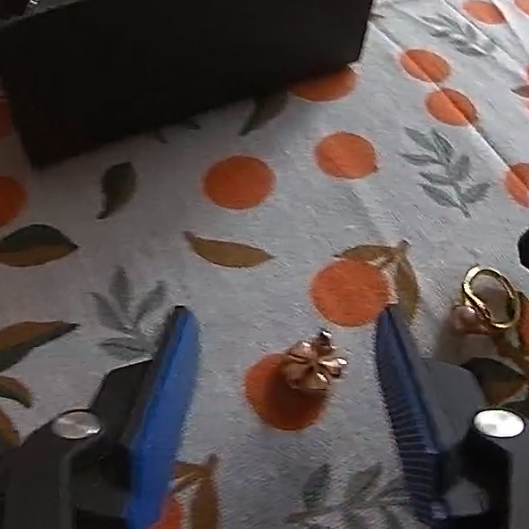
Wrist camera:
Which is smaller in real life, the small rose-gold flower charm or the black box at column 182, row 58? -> The small rose-gold flower charm
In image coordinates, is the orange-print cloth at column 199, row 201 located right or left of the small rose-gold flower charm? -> Left
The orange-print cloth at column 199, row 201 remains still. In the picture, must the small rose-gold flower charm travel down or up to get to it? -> Up
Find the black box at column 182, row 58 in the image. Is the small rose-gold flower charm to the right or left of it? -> Right
